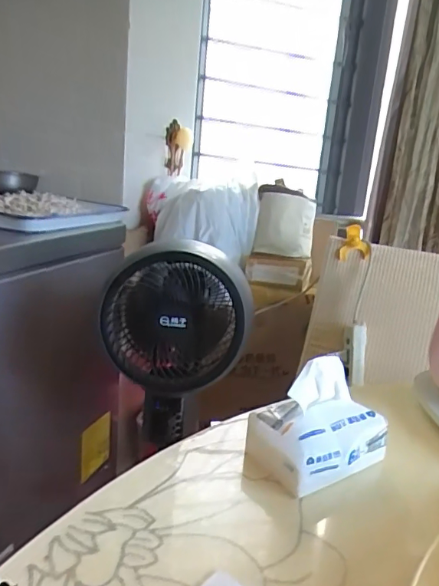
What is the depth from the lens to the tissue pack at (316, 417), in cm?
52.7
